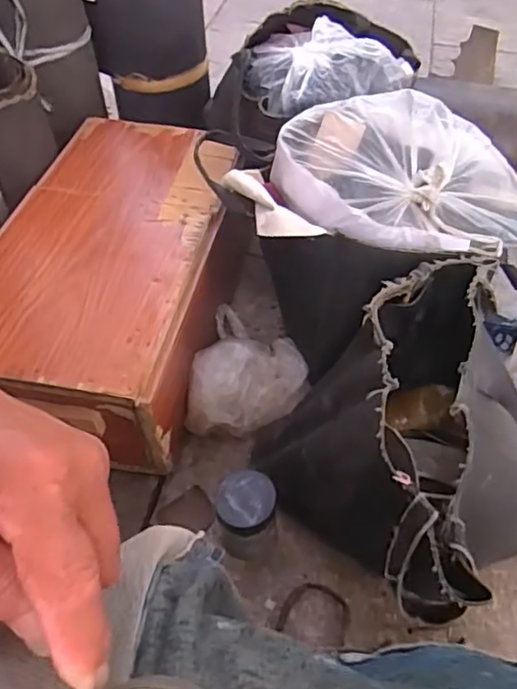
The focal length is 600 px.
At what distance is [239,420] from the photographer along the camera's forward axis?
28.46 inches

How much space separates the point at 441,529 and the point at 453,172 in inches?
15.13

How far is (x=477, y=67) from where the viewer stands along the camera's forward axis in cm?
131.4

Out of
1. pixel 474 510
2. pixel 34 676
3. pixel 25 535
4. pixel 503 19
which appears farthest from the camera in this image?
pixel 503 19

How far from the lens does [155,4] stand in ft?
2.89

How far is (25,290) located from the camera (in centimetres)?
66.9

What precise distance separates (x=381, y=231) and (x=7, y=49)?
0.55m

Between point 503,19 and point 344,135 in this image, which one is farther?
point 503,19

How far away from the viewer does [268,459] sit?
68.0cm

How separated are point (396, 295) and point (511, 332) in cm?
17.8

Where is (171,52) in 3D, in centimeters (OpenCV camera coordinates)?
(-13.8, -46.4, 93.0)

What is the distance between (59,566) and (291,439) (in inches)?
17.78

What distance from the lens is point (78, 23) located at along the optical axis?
2.814ft

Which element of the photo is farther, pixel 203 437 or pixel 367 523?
pixel 203 437

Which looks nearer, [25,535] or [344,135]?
[25,535]

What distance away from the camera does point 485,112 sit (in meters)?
0.97

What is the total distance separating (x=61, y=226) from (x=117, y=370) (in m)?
0.24

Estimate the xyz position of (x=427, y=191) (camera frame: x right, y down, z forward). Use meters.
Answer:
(0.184, -0.166, 0.627)

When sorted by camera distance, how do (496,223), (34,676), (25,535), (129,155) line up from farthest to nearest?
(129,155) > (496,223) > (34,676) > (25,535)

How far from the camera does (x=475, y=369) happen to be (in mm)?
550

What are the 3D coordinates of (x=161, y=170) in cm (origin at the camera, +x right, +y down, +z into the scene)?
(-12.9, -23.3, 79.6)

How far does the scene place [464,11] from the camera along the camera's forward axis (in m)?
1.56

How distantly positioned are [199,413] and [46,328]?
19.4 centimetres
